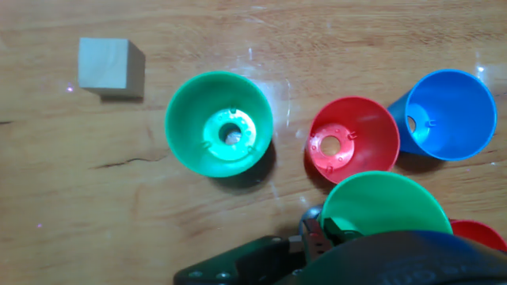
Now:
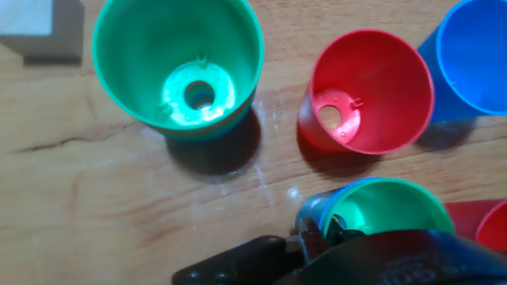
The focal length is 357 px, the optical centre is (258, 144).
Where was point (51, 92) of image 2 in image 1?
[119, 123]
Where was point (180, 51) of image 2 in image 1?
[217, 103]
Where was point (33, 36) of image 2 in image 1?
[112, 88]
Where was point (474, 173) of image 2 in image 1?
[446, 193]
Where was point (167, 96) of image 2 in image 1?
[207, 134]
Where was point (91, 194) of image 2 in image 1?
[148, 200]
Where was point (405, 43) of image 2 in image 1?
[380, 104]
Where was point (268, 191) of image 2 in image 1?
[279, 202]
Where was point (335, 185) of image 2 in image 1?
hidden
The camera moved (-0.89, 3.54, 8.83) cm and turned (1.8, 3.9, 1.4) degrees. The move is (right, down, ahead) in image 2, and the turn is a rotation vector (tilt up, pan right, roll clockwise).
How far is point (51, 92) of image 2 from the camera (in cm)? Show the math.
Match in image 1: (119, 123)
Lens distortion: small
Corrected for the turn = (119, 123) rotated by (-1.8, -3.9, -1.4) degrees = (90, 138)
Parallax in y = 138 - 92 = 46 px
Pixels from centre = 138 - 144 = -6 px
Depth = (focal length × move down - pixels from centre × move ahead) / parallax = (357 × 3.54 - (-6) × 8.83) / 46 = (1263.78 - (-52.98)) / 46 = 1316.76 / 46 = 28.6 cm
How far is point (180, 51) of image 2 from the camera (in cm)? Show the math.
Match in image 1: (217, 103)
Lens distortion: small
Corrected for the turn = (217, 103) rotated by (-1.8, -3.9, -1.4) degrees = (191, 115)
Parallax in y = 115 - 51 = 64 px
Pixels from centre = 115 - 144 = -29 px
Depth = (focal length × move down - pixels from centre × move ahead) / parallax = (357 × 3.54 - (-29) × 8.83) / 64 = (1263.78 - (-256.07)) / 64 = 1519.85 / 64 = 23.7 cm
